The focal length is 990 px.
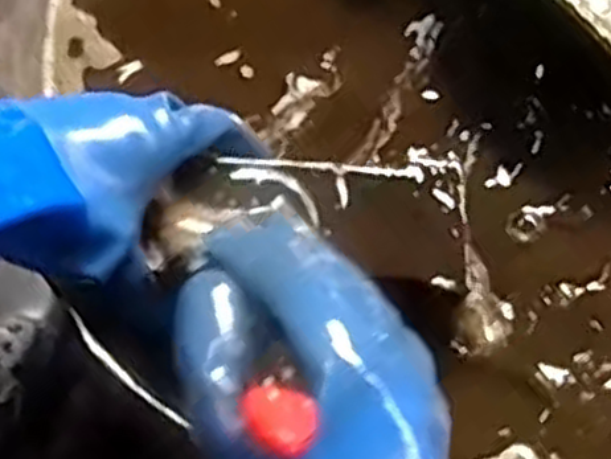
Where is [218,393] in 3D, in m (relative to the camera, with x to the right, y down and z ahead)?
(-0.032, 0.062, 0.389)

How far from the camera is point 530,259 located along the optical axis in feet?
1.818

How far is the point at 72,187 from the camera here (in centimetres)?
45.6

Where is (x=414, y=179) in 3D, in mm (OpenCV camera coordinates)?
(59, -27, 537)

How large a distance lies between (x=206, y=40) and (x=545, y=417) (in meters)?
0.300

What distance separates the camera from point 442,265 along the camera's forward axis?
20.66 inches

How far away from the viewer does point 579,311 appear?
54.6cm

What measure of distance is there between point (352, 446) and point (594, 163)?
27.5 cm

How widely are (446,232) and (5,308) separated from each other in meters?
0.465

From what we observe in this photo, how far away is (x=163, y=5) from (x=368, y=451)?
14.15 inches

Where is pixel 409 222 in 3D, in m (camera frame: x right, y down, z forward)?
(0.056, -0.004, 0.527)

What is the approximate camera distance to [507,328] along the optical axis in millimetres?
546

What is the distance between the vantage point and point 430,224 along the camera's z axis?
530 mm

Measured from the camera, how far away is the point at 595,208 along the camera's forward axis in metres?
0.557

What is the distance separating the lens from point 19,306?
861mm

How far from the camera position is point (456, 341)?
54.1 cm
